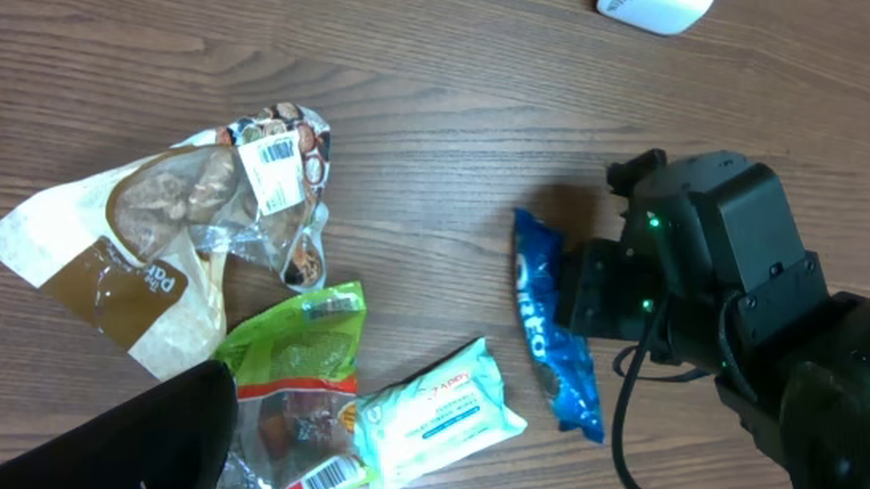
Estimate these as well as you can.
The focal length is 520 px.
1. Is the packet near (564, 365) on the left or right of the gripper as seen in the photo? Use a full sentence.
To grasp the packet near (564, 365), the jaws have to slide right.
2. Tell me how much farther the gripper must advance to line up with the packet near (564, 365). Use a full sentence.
The fingertips would draw even with the packet near (564, 365) after a forward move of 25.3 cm.
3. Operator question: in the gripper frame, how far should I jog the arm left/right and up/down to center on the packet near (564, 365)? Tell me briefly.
It's 5.2 cm to the right and 22.9 cm down.
